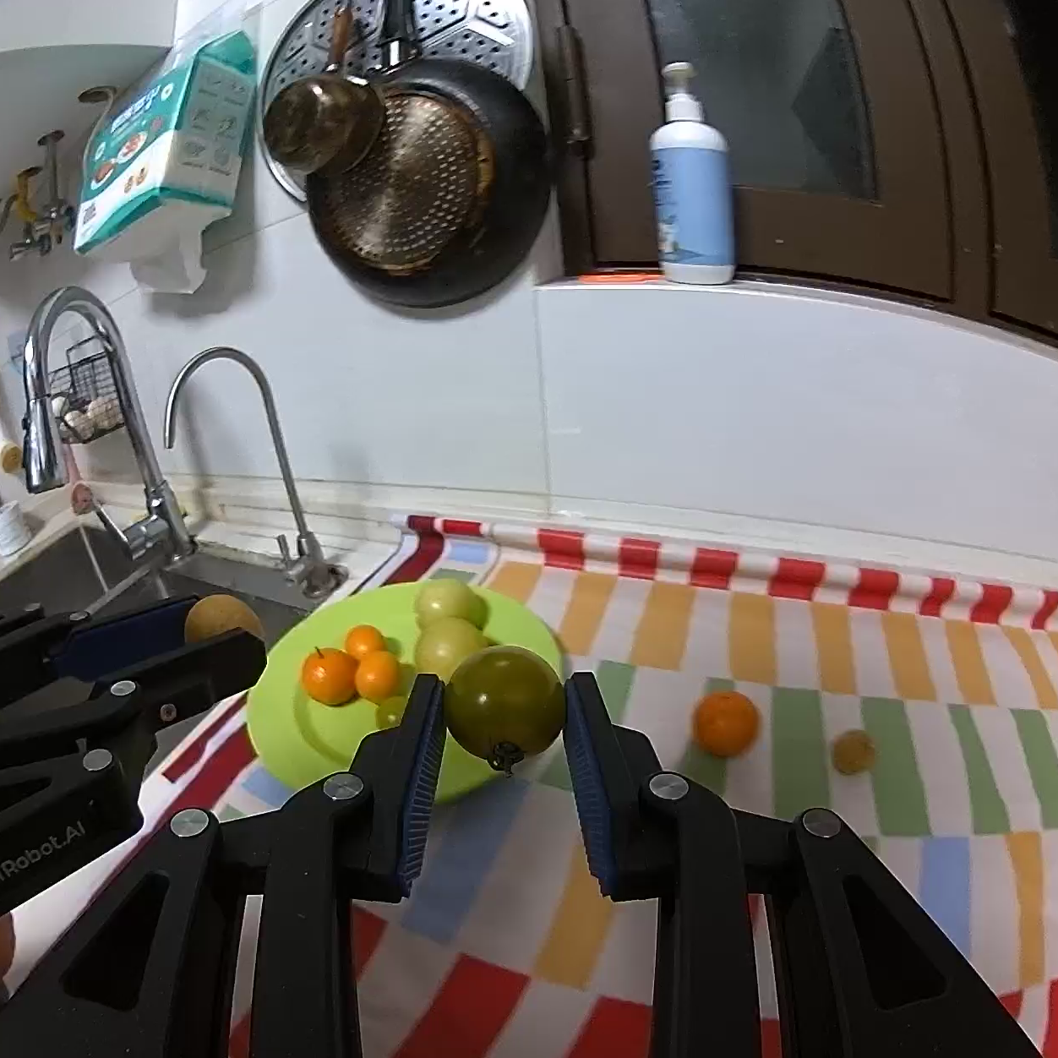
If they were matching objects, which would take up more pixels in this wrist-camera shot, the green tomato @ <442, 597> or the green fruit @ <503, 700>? The green fruit
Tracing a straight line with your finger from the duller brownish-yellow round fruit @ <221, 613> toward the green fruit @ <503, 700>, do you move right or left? Right
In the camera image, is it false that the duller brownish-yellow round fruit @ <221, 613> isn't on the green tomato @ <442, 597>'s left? Yes
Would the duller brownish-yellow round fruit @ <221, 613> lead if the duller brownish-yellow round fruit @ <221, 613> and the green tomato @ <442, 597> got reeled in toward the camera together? Yes
